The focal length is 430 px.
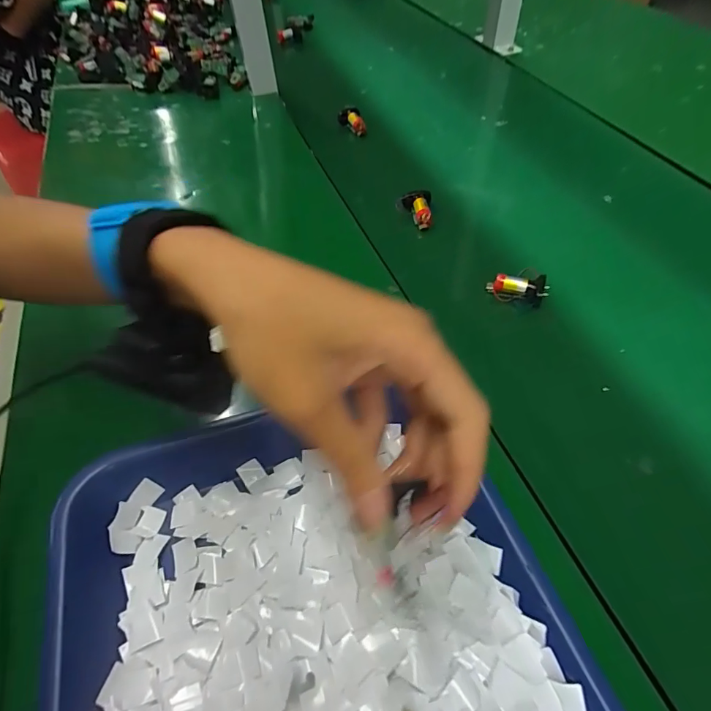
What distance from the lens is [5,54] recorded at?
1.033 meters

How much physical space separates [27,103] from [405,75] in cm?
98.6

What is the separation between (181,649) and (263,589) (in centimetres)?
4.9

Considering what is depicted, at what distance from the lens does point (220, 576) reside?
0.848ft

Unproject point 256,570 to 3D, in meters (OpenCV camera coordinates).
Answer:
(-0.059, 0.128, 0.259)

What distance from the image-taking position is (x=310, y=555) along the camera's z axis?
0.260 metres

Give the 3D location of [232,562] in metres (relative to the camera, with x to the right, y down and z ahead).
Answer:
(-0.074, 0.125, 0.263)

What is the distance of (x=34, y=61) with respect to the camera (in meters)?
1.053

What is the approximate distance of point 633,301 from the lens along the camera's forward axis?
41.3cm

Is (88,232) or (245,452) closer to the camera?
(88,232)

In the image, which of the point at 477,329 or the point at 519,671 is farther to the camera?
the point at 477,329

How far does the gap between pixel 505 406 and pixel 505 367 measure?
1.45 inches

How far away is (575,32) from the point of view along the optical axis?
0.742 meters

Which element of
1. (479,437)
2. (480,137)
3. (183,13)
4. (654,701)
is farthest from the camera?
(183,13)

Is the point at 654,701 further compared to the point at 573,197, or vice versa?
the point at 573,197

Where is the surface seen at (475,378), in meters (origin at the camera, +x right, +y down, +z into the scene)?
(0.112, 0.021, 0.403)

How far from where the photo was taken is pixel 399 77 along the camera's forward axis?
2.484 ft

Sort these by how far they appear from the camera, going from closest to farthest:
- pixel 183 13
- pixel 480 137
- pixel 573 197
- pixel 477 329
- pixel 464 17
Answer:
pixel 477 329 → pixel 573 197 → pixel 480 137 → pixel 183 13 → pixel 464 17

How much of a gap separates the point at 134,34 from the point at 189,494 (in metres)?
0.857

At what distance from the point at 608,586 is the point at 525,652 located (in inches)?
4.94

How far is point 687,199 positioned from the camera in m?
0.505

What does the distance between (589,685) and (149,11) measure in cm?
103.6

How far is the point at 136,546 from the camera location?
0.882ft
